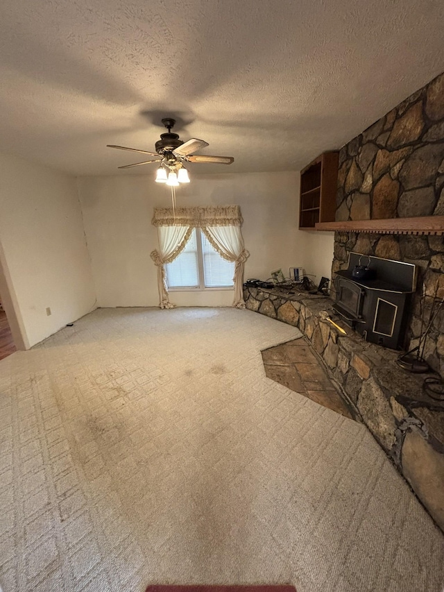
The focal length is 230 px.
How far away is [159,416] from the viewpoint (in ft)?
6.57

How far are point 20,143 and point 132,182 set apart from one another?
5.90ft

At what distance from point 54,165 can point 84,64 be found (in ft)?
9.02

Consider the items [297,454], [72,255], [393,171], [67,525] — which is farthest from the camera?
[72,255]

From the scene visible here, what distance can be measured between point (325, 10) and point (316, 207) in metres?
3.07

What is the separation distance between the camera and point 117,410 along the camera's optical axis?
2090mm

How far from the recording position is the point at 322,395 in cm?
222

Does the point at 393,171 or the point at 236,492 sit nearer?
the point at 236,492

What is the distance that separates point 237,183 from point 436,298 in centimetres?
342

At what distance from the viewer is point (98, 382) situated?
2.50 meters

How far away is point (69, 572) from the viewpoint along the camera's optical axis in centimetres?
109

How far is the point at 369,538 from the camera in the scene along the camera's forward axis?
1178 millimetres

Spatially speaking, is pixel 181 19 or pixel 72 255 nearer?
pixel 181 19

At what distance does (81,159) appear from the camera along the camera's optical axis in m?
3.15

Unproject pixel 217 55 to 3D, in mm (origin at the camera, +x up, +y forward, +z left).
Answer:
(1336, 1271, 25)

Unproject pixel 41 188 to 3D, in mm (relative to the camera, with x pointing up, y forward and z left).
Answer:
(1590, 3385, 2662)

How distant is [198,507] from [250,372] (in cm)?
137

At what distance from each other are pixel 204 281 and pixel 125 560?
3.83 meters

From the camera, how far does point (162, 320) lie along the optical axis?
4.10 m

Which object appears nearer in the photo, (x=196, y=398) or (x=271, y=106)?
(x=271, y=106)

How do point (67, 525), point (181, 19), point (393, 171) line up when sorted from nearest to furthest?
point (181, 19) < point (67, 525) < point (393, 171)

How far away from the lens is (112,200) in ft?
14.0

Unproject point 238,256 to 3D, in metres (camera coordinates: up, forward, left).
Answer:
(0.75, 4.34, -0.32)
